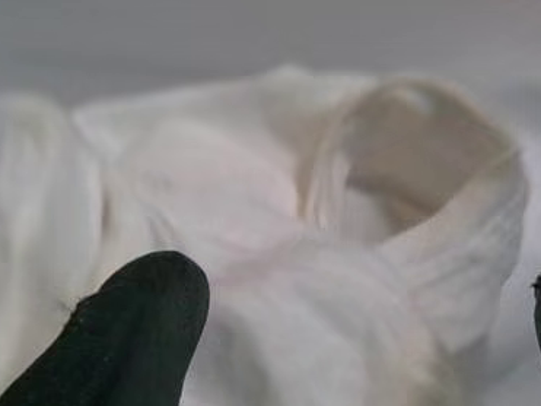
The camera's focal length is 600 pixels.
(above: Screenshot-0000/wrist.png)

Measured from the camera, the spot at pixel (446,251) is 14 centimetres away.
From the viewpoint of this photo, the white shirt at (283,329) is 12 centimetres away.
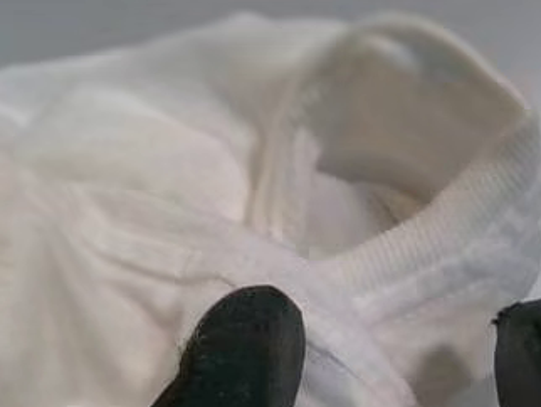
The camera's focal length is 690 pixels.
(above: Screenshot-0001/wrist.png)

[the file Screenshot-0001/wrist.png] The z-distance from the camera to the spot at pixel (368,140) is 15 centimetres.
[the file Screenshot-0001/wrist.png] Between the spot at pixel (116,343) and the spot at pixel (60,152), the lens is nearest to the spot at pixel (116,343).
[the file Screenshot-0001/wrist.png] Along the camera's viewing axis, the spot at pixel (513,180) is 12 centimetres out.
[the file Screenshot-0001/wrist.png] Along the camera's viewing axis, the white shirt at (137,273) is 12 centimetres out.
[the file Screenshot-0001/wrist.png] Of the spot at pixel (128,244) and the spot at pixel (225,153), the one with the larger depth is the spot at pixel (225,153).
